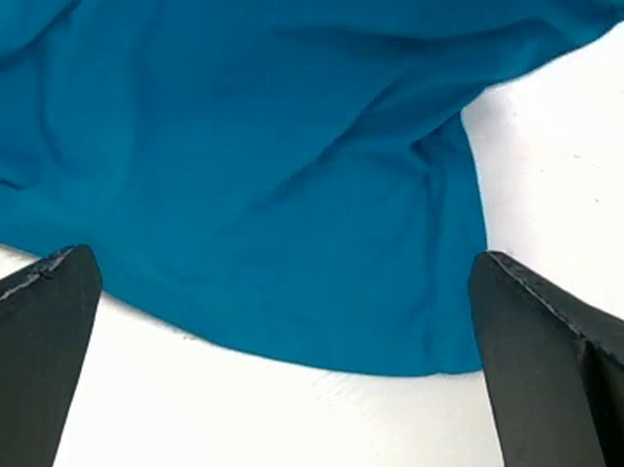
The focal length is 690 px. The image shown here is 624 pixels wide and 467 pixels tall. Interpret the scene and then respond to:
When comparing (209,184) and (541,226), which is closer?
(209,184)

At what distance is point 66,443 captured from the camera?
1.012 feet

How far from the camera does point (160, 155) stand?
33.4cm

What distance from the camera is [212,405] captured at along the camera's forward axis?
1.124ft

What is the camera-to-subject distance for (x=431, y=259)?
41.2 cm

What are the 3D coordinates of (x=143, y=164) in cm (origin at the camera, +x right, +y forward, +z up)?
(-8.2, 33.1, 3.4)

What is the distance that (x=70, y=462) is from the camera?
12.12 inches

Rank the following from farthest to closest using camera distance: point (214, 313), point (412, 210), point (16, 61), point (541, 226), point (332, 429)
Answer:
point (541, 226) → point (412, 210) → point (332, 429) → point (214, 313) → point (16, 61)

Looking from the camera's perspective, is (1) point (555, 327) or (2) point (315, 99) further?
(2) point (315, 99)

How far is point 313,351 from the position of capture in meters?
0.370

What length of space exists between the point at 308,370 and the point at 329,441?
3.9cm

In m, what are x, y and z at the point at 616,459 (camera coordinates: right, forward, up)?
(0.036, 0.082, -0.027)

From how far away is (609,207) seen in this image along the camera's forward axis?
1.658 feet

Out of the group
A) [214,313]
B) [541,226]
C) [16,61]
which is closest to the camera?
[16,61]

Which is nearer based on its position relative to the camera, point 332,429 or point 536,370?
point 536,370

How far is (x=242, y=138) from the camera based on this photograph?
352mm

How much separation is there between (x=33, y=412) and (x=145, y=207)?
0.710 ft

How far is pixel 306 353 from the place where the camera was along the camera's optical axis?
0.368m

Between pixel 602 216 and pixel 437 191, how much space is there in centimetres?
15.7

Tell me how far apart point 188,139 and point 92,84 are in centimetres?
5.3

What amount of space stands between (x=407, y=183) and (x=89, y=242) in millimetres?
189

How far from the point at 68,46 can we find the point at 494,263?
0.835 ft

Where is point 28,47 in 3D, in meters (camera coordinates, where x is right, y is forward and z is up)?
(-0.133, 0.313, 0.087)
